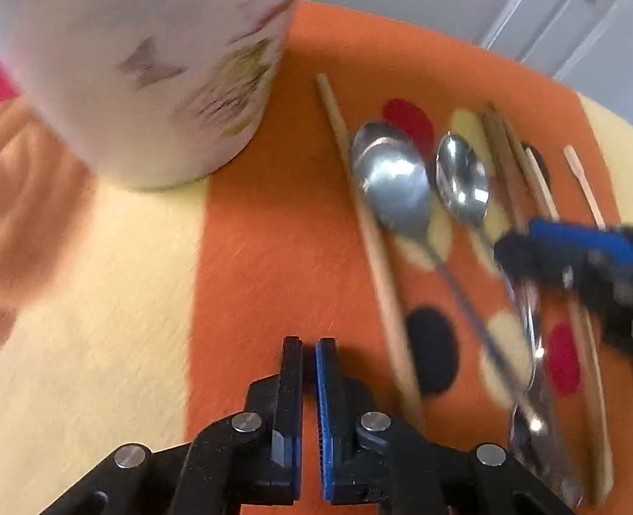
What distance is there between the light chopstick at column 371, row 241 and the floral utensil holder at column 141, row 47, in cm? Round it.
Around 11 cm.

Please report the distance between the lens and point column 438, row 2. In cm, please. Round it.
Around 42 cm.

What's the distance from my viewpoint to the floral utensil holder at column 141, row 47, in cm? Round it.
Around 7 cm.

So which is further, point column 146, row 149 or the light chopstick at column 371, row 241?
The light chopstick at column 371, row 241.

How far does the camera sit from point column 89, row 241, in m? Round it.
Around 0.12 m.

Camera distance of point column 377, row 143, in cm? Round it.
Around 14 cm.

